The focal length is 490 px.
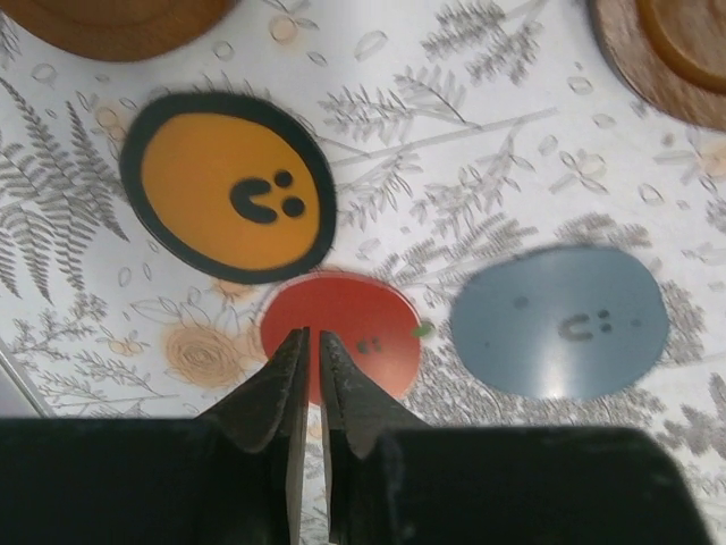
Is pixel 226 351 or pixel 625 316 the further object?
pixel 226 351

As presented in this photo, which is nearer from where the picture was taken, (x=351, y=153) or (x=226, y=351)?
(x=351, y=153)

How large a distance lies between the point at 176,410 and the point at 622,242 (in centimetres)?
24.0

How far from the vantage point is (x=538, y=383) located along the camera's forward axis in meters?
0.236

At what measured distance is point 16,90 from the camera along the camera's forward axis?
7.00 inches

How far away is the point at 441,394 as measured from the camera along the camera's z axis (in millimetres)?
246

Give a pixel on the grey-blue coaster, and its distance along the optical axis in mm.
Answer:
(560,323), 216 mm

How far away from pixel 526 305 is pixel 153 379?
0.645ft

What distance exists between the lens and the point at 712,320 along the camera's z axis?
0.209m

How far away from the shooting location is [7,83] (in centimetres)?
17.7

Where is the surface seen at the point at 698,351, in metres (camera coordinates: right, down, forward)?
(0.141, 0.034, 0.218)

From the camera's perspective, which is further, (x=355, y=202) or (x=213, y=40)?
(x=355, y=202)

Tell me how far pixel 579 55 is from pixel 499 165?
0.041m

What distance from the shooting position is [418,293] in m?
0.214

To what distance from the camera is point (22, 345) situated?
10.12 inches

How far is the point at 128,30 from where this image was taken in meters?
0.154

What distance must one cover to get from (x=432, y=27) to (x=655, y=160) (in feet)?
0.292

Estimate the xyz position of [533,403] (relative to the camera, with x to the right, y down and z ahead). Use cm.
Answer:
(8.2, 6.4, 24.3)

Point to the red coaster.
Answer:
[343, 341]
